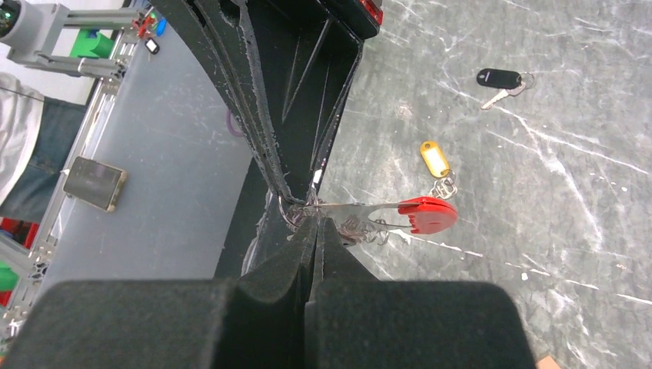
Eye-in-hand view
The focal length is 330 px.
- If the items were listed from top to bottom as they appear in the image, would the yellow-tagged key near (x=430, y=151) come after the black-tagged key near (x=497, y=78)?
a) yes b) no
- a)
- If the photo is revealed on screen with an upward wipe, which of the black-tagged key near (x=497, y=78) or the yellow-tagged key near (x=430, y=151) shows up first?
a) the black-tagged key b) the yellow-tagged key
- b)
- Which gripper side, left or right, should face away from the black-tagged key near (x=497, y=78) for a sideways push, as the camera sees it?
a) right b) left
- b)
